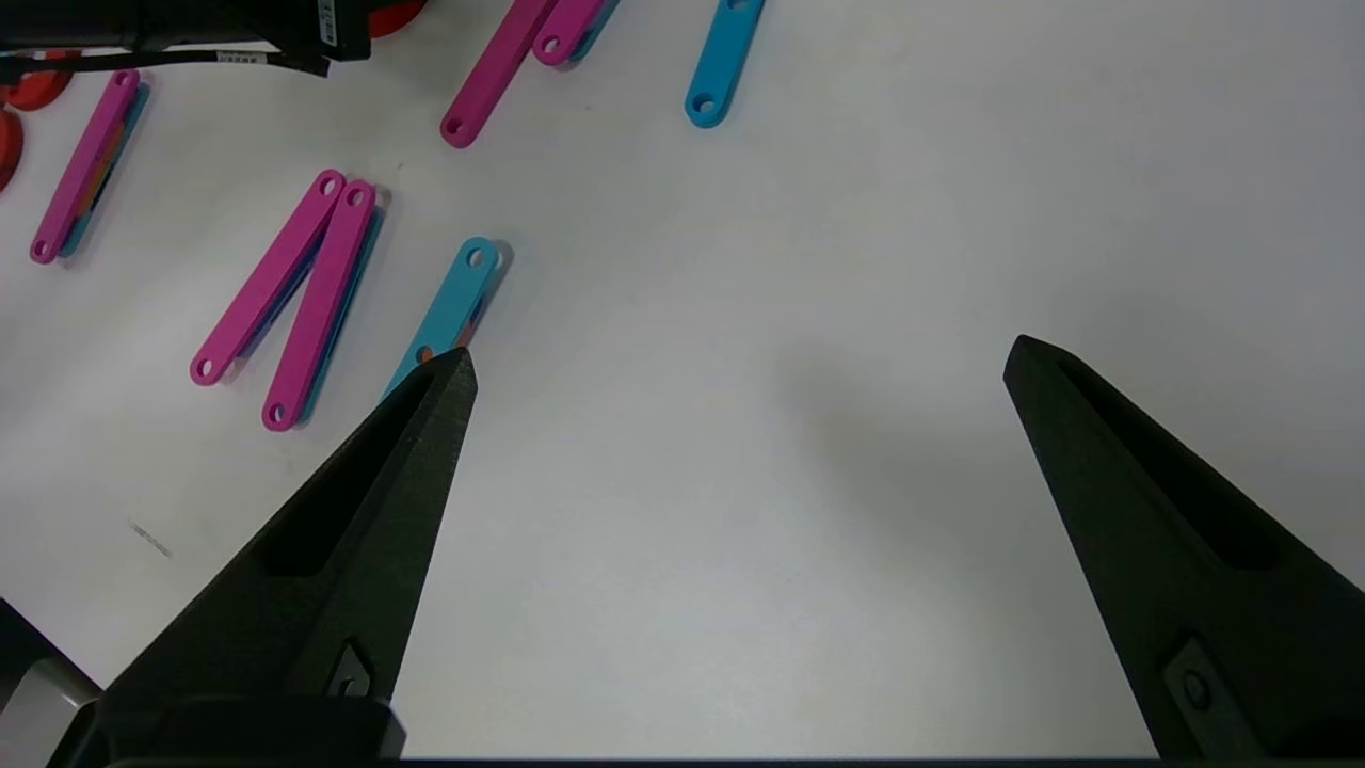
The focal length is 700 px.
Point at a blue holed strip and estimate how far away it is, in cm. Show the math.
Location: (144, 92)
Edge pixels: (65, 256), (147, 86)
Size in pixels = sqrt((147 - 65)^2 + (256 - 86)^2) = 189 px
Physical size: about 11.5 cm
Depth = focal length * physical size / size in pixels = 700 * 11.5 / 189 = 42.6 cm
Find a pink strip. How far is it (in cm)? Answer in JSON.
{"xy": [495, 67], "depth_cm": 33.7}
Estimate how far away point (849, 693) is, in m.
0.245
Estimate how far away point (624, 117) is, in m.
0.320
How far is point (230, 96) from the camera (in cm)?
40.2
